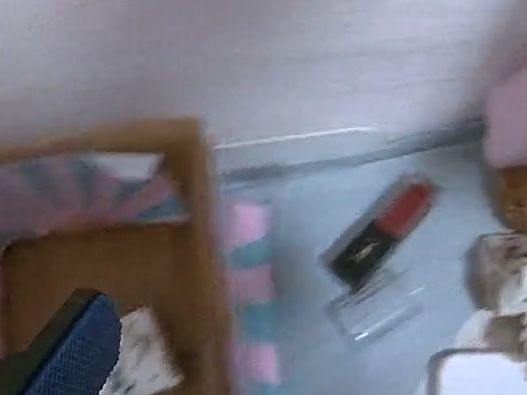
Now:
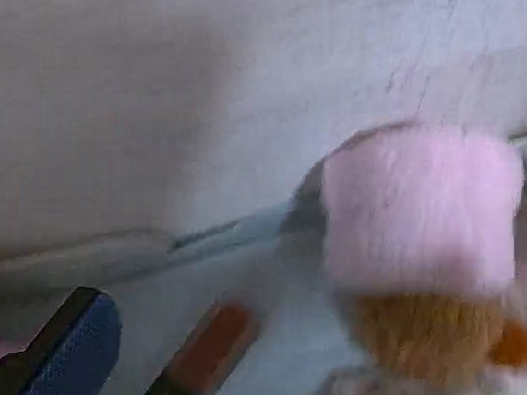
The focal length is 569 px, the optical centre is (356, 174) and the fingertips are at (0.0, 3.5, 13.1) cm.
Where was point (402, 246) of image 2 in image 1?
out of view
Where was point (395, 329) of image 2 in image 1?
out of view
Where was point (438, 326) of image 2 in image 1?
out of view
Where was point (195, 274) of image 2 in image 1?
[394, 163]
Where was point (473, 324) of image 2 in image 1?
out of view
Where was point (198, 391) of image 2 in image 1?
[396, 234]
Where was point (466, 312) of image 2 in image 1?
out of view
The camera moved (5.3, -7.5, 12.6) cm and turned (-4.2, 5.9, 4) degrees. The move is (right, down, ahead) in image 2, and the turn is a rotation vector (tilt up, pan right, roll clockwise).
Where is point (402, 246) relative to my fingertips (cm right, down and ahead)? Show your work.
Match in image 1: out of view, so can't triangulate
Depth by eye ≈ 20.0 cm
Right of the camera = (x - centre x) · depth / focal length = (402 - 356) · 20.0 / 569 = 1.6 cm
Down from the camera = (y - centre y) · depth / focal length = (246 - 174) · 20.0 / 569 = 2.5 cm
From the fingertips = (right, down, depth) - fingertips = (1.6, 2.5, 20.0) - (0.0, 3.5, 13.1) = (1.6, -1.0, 6.9) cm
Would the fingertips close on that exact spot? no
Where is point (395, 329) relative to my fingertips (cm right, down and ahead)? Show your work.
Match in image 1: out of view, so can't triangulate
Depth by eye ≈ 20.3 cm
Right of the camera ≈ 1.4 cm
Down from the camera ≈ 5.7 cm
From the fingertips = (right, down, depth) - fingertips = (1.4, 5.7, 20.3) - (0.0, 3.5, 13.1) = (1.4, 2.2, 7.2) cm
Would the fingertips close on that exact spot? no
